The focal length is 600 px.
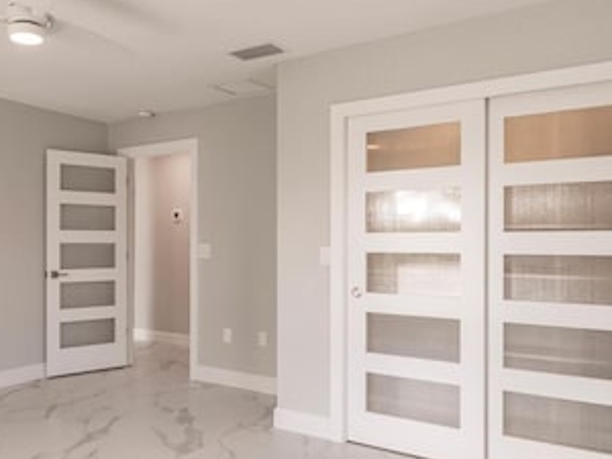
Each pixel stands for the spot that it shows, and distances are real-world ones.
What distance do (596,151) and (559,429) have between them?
1.42m

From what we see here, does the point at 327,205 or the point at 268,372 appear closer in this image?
the point at 327,205

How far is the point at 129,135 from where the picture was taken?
5.76m

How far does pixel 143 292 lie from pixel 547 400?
212 inches

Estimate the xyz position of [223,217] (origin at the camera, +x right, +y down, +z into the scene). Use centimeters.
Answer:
(-76, -11, 531)

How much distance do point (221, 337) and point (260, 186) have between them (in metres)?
1.39

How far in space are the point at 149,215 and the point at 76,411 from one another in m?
3.87

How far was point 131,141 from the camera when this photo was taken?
5754 mm

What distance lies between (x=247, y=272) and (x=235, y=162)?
98cm

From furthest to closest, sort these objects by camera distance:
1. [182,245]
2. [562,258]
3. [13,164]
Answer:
[182,245] > [13,164] > [562,258]

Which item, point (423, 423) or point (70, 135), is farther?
point (70, 135)

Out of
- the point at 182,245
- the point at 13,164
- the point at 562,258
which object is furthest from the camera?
the point at 182,245

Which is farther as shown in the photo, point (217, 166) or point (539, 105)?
point (217, 166)

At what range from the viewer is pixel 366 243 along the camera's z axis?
151 inches

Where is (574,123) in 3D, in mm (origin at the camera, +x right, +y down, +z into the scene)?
(1302, -525, 3361)

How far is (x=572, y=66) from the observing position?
10.8 feet

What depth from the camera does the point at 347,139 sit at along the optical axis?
3.88 metres

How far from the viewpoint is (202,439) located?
12.1 ft

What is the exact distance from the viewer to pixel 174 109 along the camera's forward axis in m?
5.46

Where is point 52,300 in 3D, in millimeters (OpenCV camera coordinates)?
(-2332, 654, 5106)

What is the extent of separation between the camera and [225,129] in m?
5.29

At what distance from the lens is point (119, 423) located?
12.8 feet

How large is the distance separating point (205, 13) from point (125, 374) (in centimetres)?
354
